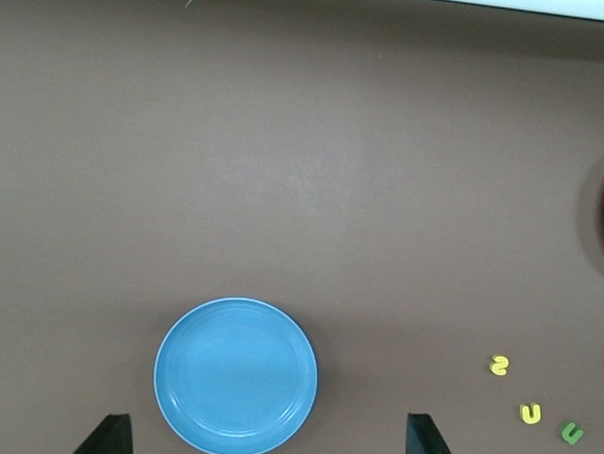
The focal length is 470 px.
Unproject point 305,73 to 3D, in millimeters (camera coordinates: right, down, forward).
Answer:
(4, -190, 589)

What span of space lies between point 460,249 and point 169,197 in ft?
1.223

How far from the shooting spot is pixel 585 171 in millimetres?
599

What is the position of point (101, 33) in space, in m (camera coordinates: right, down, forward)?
(-0.248, -0.239, 0.581)

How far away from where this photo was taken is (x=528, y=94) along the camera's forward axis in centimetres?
59.8

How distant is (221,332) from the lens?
0.576 m

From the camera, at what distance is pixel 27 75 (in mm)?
578

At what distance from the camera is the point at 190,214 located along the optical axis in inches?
22.93

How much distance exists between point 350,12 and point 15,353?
1.969 ft

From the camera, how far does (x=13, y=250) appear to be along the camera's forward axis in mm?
575

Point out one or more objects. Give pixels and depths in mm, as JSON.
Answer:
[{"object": "blue plate", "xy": [235, 376], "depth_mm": 577}]

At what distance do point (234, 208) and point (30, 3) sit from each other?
1.164 ft

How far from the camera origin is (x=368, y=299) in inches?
23.15

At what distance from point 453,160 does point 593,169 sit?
18.4 cm

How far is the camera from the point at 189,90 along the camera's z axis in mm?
584
